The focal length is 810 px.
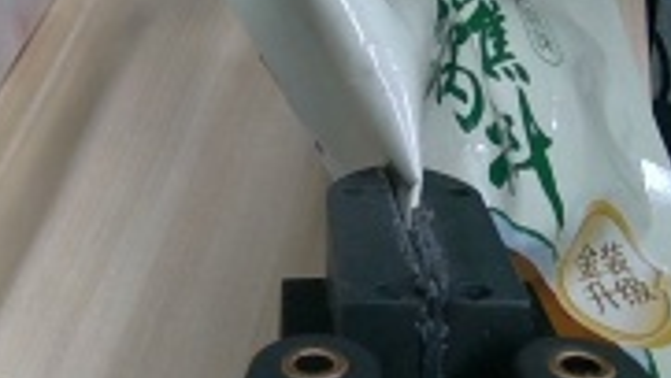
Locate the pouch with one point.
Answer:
[468, 90]

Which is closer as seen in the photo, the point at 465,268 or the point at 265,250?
the point at 465,268

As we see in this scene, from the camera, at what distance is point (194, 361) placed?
0.636 feet

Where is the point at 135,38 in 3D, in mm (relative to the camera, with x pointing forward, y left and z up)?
(253, 63, 47)

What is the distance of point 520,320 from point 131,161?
0.17 m

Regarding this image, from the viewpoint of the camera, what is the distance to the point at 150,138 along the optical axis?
231mm

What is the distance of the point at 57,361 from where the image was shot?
0.19 metres

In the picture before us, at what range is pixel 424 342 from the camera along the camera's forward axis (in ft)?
0.25

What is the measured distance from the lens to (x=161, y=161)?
8.92 inches

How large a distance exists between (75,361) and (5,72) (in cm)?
9.0

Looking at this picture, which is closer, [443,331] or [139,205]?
[443,331]

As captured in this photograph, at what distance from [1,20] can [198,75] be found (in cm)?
5.8

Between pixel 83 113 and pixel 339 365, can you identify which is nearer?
pixel 339 365

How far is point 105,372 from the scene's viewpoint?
189 millimetres

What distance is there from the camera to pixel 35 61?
24.3cm

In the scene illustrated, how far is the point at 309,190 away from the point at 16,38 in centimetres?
9.4

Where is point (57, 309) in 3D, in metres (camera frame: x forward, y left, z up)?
(0.197, 0.068, -0.030)

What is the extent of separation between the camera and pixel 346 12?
97mm
